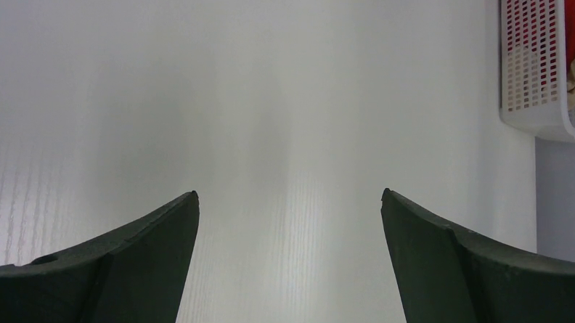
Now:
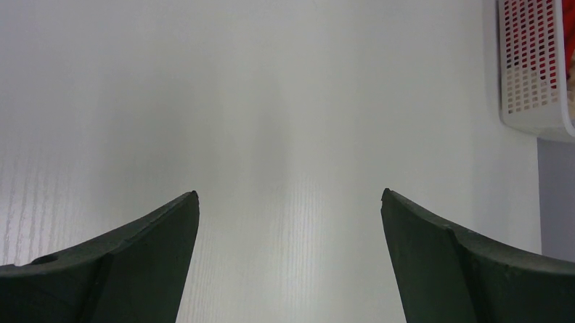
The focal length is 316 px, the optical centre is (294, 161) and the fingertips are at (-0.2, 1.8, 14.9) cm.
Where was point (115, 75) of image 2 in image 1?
[113, 70]
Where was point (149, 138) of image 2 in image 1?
[145, 136]
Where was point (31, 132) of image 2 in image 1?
[27, 128]
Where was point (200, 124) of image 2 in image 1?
[198, 120]
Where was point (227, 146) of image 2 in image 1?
[226, 142]
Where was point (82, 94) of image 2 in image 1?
[79, 89]
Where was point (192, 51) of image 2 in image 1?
[193, 46]
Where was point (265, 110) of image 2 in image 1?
[266, 105]
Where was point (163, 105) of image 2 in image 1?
[161, 101]
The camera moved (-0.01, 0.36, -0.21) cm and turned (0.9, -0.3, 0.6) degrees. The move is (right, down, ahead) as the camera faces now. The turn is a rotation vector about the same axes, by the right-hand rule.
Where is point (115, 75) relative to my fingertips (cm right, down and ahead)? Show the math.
Same point in image 1: (113, 70)
Lens distortion: small
Without the rotation = (113, 70) rotated by (-0.9, 0.3, -0.6) degrees = (115, 77)
Parallax in y = 77 - 75 = 2 px, too small to triangulate
Depth by eye ~ 24.0 cm
Right of the camera ~ -13.8 cm
Down from the camera ~ -6.6 cm
From the fingertips = (right, down, depth) - fingertips = (-13.8, -6.6, 24.0) - (-0.2, 1.8, 14.9) = (-13.6, -8.4, 9.1) cm
Between the fingers? no
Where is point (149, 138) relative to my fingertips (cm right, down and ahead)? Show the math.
Same point in image 1: (145, 136)
Lens distortion: small
Without the rotation = (145, 136) rotated by (-0.9, 0.3, -0.6) degrees = (147, 143)
Parallax in y = 143 - 138 = 5 px, too small to triangulate
Depth by eye ~ 25.0 cm
Right of the camera = (x - centre x) * depth / focal length = (149 - 294) * 25.0 / 316 = -11.5 cm
Down from the camera = (y - centre y) * depth / focal length = (138 - 161) * 25.0 / 316 = -1.8 cm
From the fingertips = (right, down, depth) - fingertips = (-11.5, -1.8, 25.0) - (-0.2, 1.8, 14.9) = (-11.3, -3.6, 10.1) cm
Between the fingers? no
